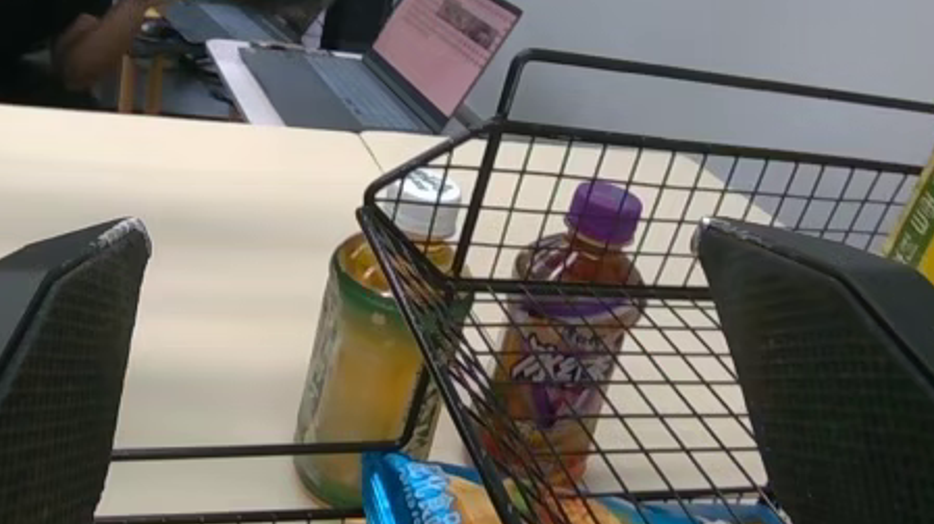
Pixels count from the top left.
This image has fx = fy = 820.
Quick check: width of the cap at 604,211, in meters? 0.029 meters
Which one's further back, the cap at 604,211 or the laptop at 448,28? The laptop
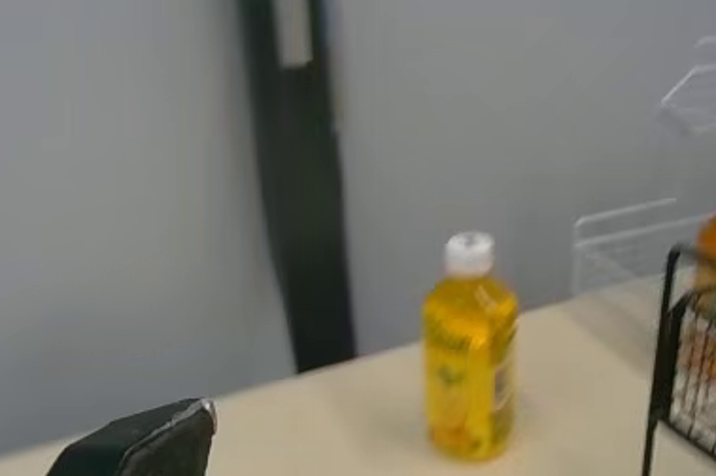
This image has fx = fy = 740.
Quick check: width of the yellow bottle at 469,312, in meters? 0.058 meters
